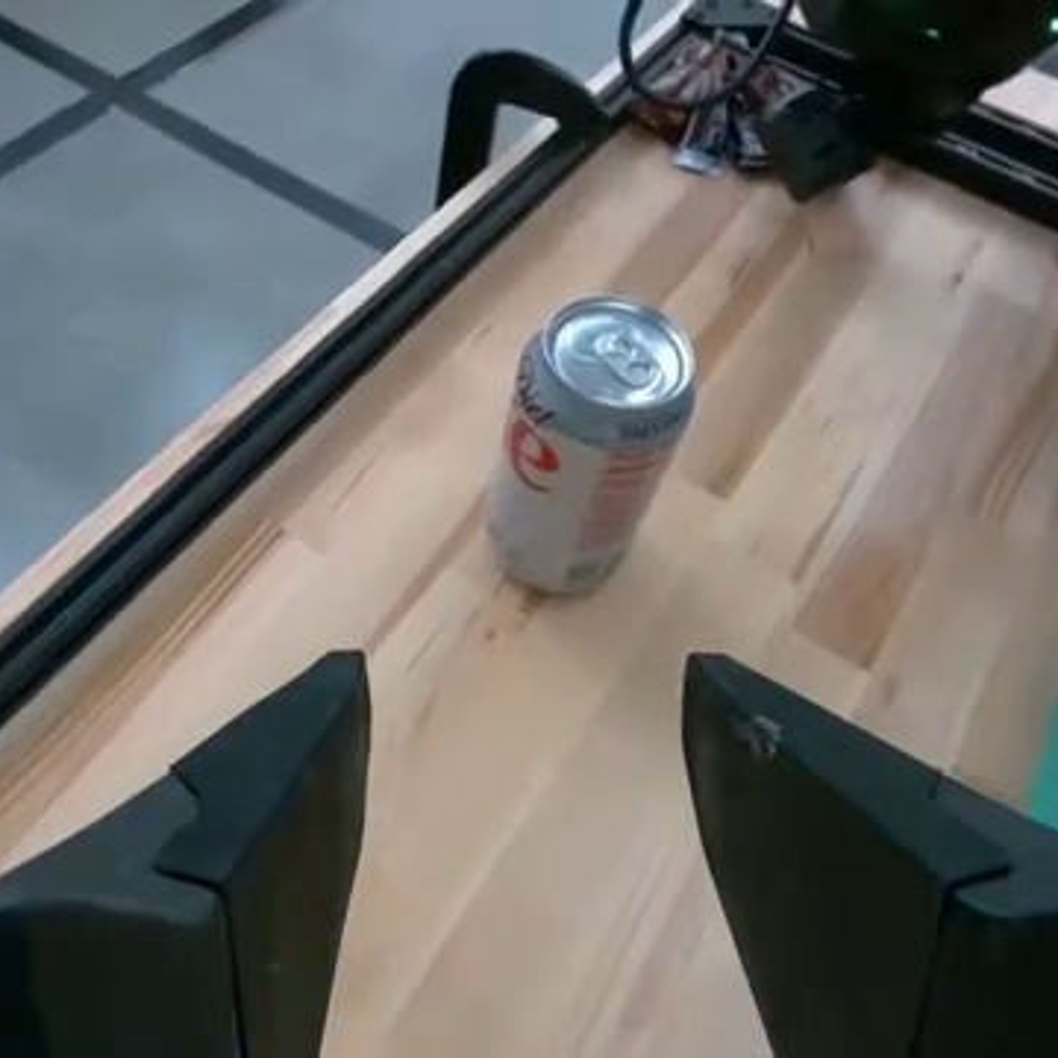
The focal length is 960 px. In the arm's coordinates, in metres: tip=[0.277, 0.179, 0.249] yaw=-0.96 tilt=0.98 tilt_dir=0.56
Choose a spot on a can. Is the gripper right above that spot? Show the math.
Can: pixel (603, 398)
Spot straight below the gripper: (432, 1050)
Gap right in the picture ≈ 0.051 m
Gap up in the picture ≈ 0.181 m
Picture right, in the arm's axes = (cos(yaw), sin(yaw)) = (cos(-0.96), sin(-0.96)) = (0.574, -0.819)
Picture up, in the arm's axes = (-sin(yaw), cos(yaw)) = (0.819, 0.574)
Move = gap right × picture right + gap up × picture up = 0.051 × (0.574, -0.819) + 0.181 × (0.819, 0.574) = (0.178, 0.062) m
Goal = tip + move = (0.277, 0.179) + (0.178, 0.062) = (0.455, 0.241) m
Length of the move = √(0.178² + 0.062²) = 0.188 m
Lined up (within 0.02 m)? 0.188 ≥ 0.02, so no
